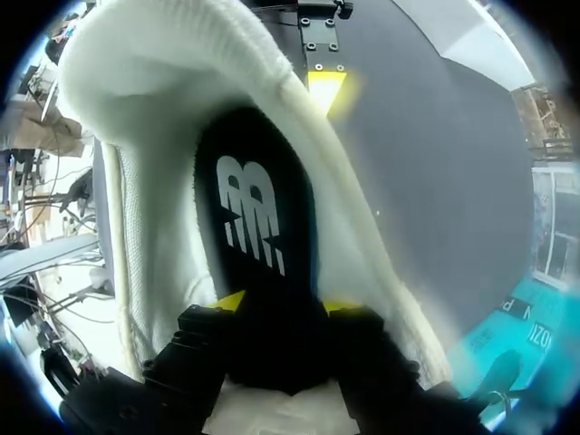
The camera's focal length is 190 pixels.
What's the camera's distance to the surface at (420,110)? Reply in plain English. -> Looking through the camera, the surface at (420,110) is about 10.9 cm away.
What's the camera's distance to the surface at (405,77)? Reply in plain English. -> Looking through the camera, the surface at (405,77) is about 10.6 cm away.
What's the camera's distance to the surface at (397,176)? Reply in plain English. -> Looking through the camera, the surface at (397,176) is about 11.7 cm away.
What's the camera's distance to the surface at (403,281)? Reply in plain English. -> Looking through the camera, the surface at (403,281) is about 12.6 cm away.
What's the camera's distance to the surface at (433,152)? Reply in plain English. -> Looking through the camera, the surface at (433,152) is about 11.3 cm away.
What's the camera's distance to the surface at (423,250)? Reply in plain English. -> Looking through the camera, the surface at (423,250) is about 12.2 cm away.
